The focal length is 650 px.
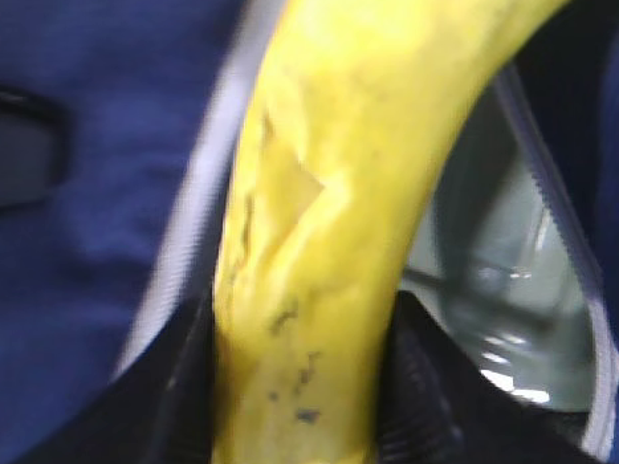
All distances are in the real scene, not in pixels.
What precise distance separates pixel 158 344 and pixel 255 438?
20 mm

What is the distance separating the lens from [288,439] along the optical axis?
0.319 ft

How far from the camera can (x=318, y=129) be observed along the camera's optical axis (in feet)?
0.28

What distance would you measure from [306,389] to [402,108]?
0.04 metres

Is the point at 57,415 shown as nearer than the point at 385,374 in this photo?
No

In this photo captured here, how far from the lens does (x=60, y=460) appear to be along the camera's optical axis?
70mm

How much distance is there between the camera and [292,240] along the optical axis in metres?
0.09

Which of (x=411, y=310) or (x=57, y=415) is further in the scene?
(x=57, y=415)

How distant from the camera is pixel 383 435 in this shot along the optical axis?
112 mm

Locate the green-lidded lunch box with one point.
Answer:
[497, 264]

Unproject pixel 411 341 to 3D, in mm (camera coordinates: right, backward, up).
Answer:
(15, -98, -16)

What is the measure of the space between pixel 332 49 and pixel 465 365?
4.7 centimetres

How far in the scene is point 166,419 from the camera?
80 millimetres

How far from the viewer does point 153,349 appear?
96mm

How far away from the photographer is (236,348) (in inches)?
3.72

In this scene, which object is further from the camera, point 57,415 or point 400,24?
point 57,415

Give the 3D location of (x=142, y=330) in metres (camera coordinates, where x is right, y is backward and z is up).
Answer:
(-0.044, -0.172, -0.026)

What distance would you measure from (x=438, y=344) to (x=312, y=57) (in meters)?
0.04
